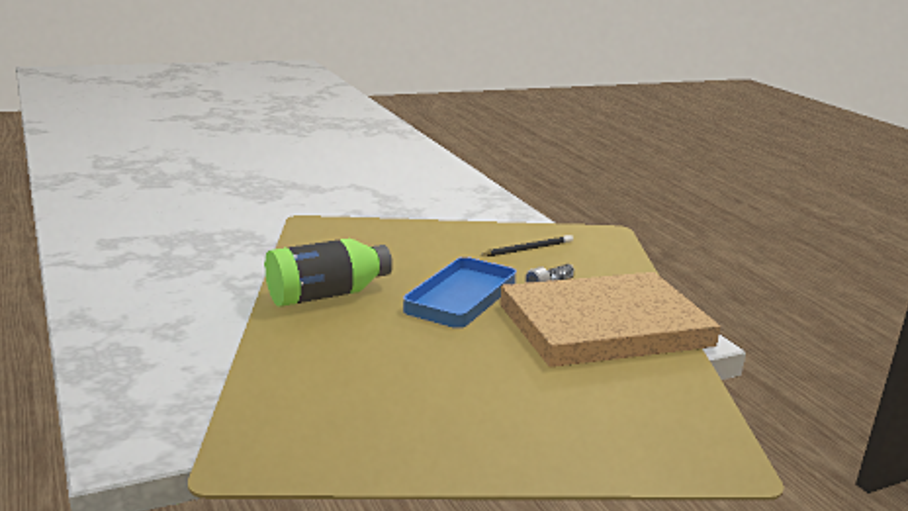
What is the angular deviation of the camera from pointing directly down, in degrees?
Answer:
68
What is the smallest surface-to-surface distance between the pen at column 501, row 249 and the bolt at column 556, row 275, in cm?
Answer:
8.0
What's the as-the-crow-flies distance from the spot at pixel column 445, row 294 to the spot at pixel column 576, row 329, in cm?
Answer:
15.4
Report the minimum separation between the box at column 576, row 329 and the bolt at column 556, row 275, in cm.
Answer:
0.8
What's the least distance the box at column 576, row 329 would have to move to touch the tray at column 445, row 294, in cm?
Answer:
0.7
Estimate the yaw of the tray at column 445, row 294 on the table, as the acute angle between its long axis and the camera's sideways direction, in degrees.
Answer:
62
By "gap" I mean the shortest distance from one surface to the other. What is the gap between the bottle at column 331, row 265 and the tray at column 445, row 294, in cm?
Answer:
3.2
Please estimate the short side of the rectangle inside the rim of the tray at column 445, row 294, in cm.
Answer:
6.1
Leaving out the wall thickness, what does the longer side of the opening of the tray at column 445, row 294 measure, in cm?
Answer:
12.0
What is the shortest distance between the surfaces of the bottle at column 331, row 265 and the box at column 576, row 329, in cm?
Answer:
10.7
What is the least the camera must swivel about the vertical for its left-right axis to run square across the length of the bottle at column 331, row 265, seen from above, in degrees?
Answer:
60
